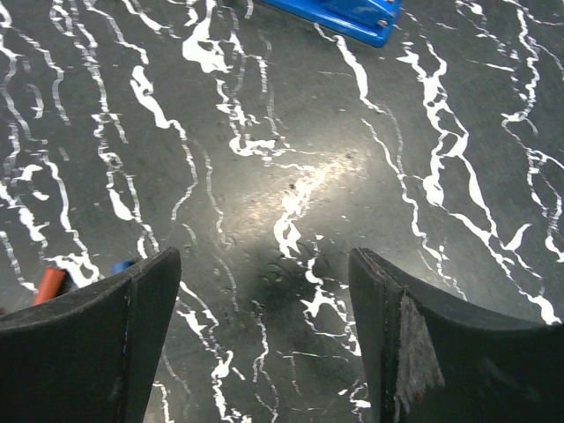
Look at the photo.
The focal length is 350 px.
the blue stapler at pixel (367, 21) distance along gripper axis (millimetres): 163
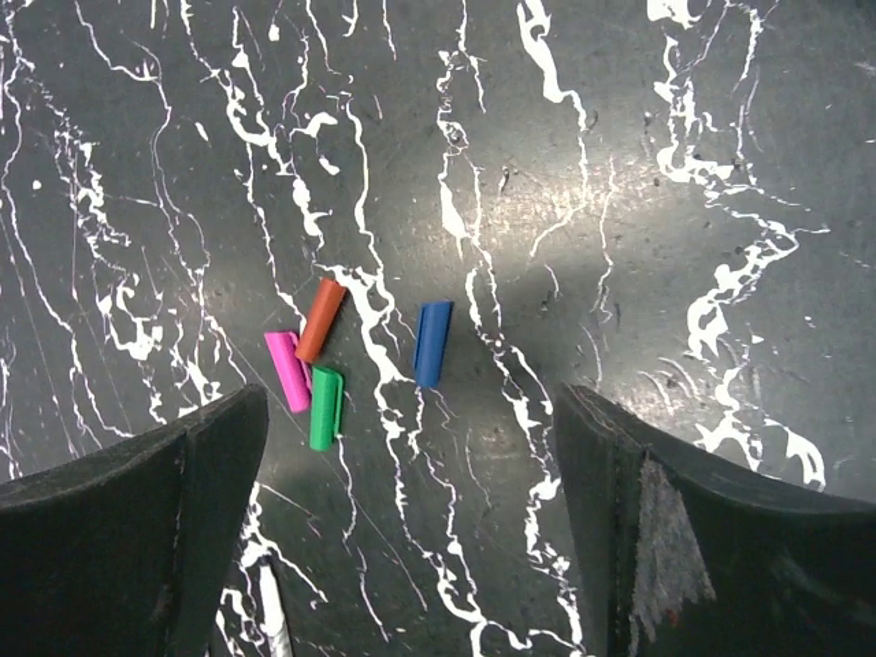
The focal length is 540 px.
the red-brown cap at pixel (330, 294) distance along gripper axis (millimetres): 94
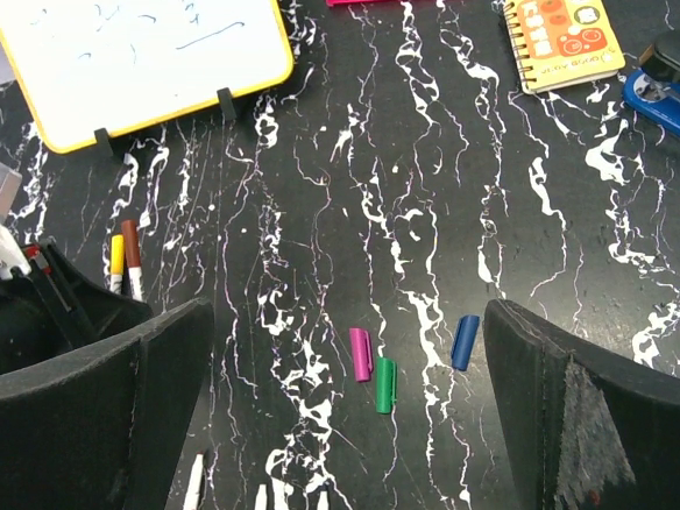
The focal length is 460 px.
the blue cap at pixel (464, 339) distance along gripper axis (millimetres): 87
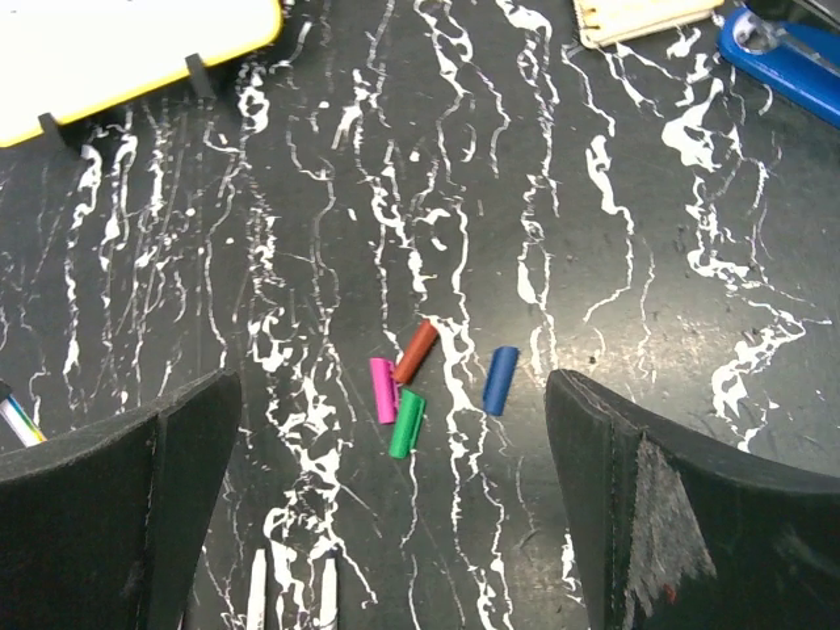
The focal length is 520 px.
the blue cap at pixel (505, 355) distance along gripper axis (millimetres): 96
